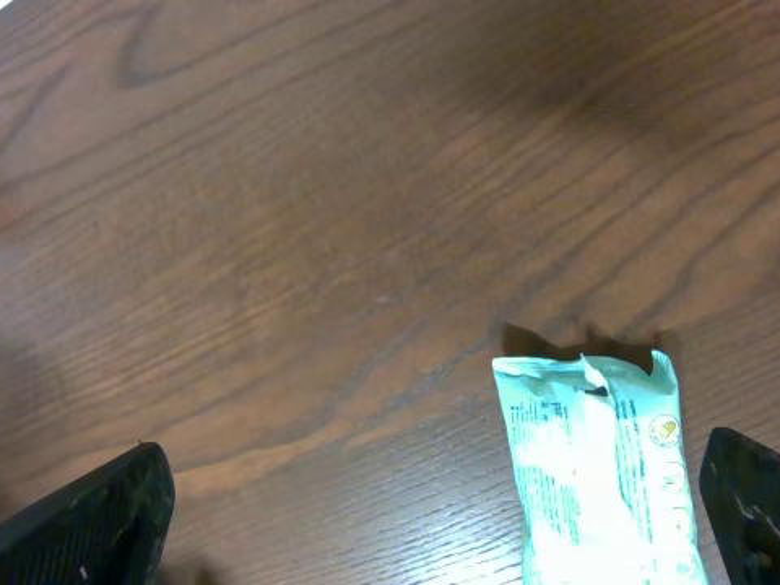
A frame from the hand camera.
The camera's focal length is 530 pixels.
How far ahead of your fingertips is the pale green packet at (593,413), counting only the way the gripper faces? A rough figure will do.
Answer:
0.11 m
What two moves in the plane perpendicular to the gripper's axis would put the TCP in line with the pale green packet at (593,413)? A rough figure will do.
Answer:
Right: 0.07 m, down: 0.07 m
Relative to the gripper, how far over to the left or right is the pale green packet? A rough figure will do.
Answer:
Right: 0.07 m
